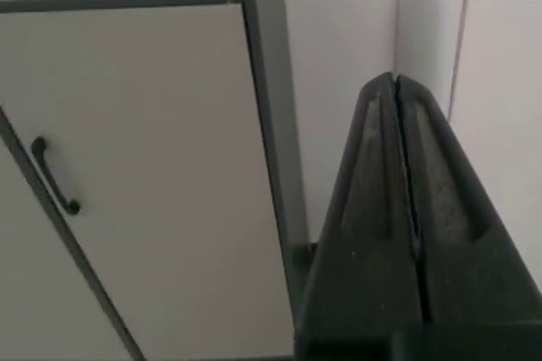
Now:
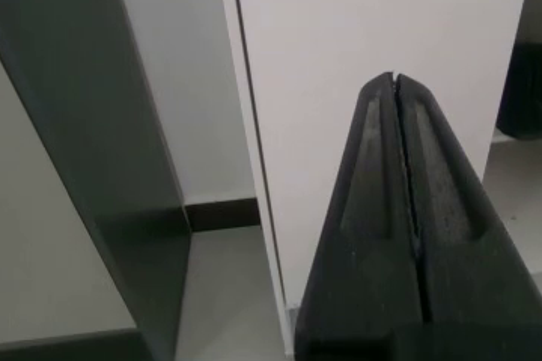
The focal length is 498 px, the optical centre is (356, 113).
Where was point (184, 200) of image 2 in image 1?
[309, 239]
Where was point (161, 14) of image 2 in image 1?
[322, 95]
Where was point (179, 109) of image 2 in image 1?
[322, 166]
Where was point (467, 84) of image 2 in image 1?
out of view
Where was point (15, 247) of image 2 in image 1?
[228, 291]
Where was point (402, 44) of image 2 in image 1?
out of view
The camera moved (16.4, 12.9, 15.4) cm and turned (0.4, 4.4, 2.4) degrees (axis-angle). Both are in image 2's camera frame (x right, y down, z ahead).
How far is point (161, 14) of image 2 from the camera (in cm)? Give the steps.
Match in image 1: (322, 95)
Lens distortion: small
Corrected for the turn = (322, 95) rotated by (-0.4, -4.4, -2.4) degrees = (283, 101)
Shift in x = 283 - 161 = 122 px
Pixels from centre = 283 - 356 = -73 px
Depth = (focal length × move right - pixels from centre × move ahead) / shift = (498 × 16.4 - (-73) × 15.4) / 122 = (8167.2 - (-1124.2)) / 122 = 9291.4 / 122 = 76.2 cm
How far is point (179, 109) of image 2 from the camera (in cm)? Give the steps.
Match in image 1: (322, 166)
Lens distortion: small
Corrected for the turn = (322, 166) rotated by (-0.4, -4.4, -2.4) degrees = (286, 172)
Shift in x = 286 - 179 = 107 px
Pixels from centre = 286 - 356 = -70 px
Depth = (focal length × move right - pixels from centre × move ahead) / shift = (498 × 16.4 - (-70) × 15.4) / 107 = (8167.2 - (-1078)) / 107 = 9245.2 / 107 = 86.4 cm
